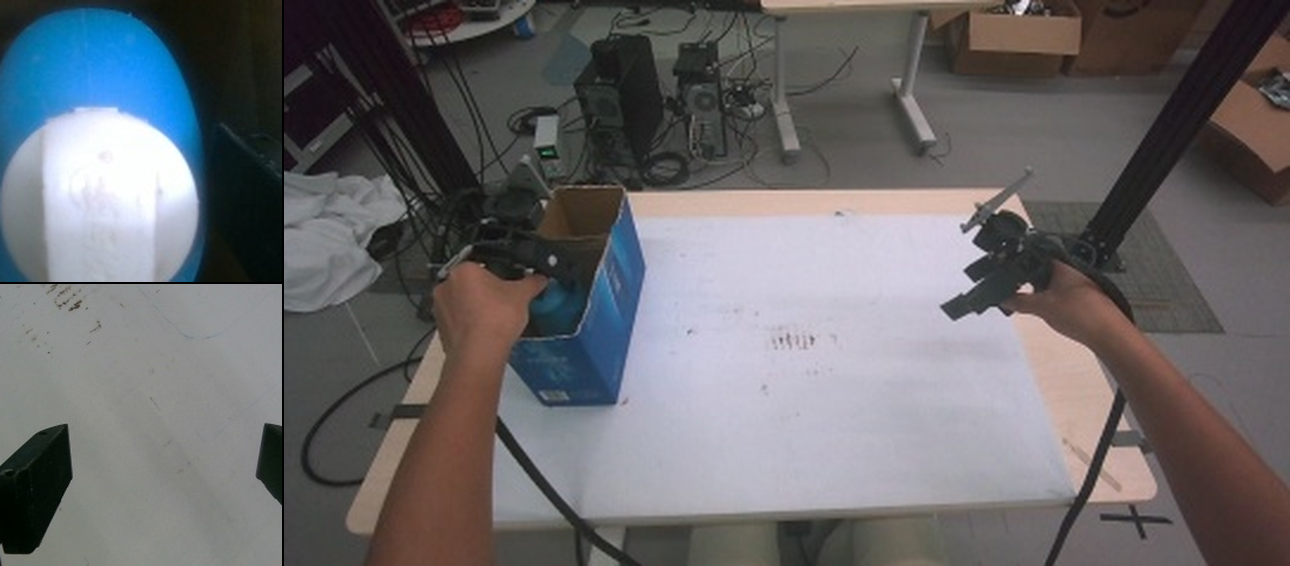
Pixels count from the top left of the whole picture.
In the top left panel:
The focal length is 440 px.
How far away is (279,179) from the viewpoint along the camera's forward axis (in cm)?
8.4

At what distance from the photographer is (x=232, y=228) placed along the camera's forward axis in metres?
0.099

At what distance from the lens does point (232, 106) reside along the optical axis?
153mm

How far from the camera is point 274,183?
85 millimetres

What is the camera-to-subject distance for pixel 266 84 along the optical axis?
5.13 inches

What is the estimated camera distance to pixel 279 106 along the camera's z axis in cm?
12.5

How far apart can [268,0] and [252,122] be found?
1.29 inches

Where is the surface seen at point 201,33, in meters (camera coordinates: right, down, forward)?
(0.021, -0.040, 0.172)

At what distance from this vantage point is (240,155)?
0.312ft

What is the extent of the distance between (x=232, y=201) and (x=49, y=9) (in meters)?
0.122

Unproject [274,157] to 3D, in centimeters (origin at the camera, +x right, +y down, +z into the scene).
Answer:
(2.4, 0.3, 9.0)

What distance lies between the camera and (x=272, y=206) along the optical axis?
0.086 metres
